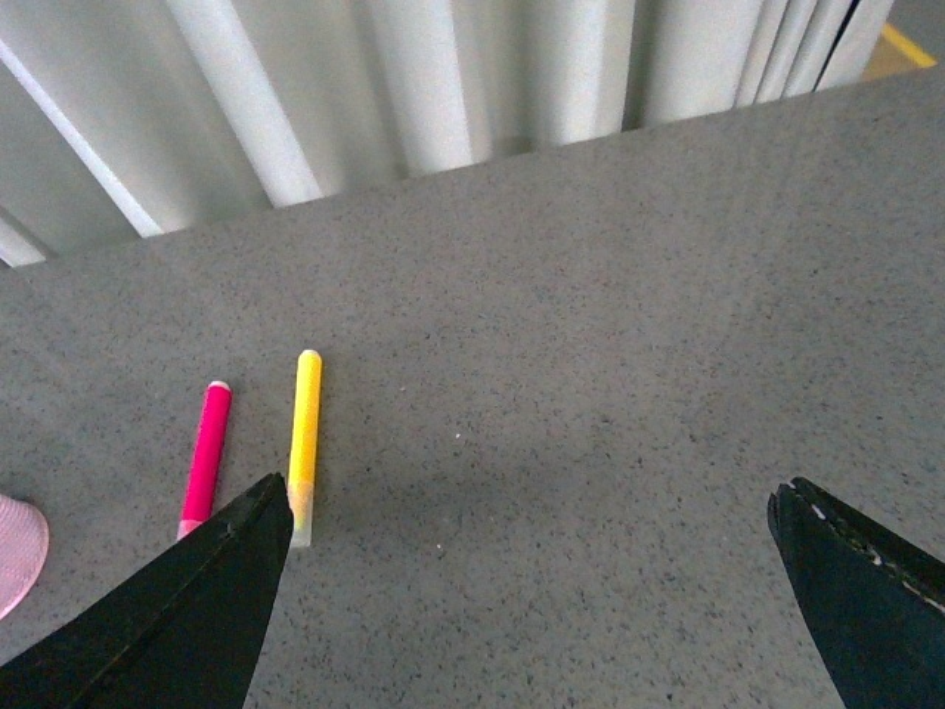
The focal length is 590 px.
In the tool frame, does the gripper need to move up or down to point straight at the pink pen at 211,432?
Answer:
down
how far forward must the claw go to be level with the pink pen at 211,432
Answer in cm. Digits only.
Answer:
22.3
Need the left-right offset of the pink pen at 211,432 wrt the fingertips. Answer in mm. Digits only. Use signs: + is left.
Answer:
175
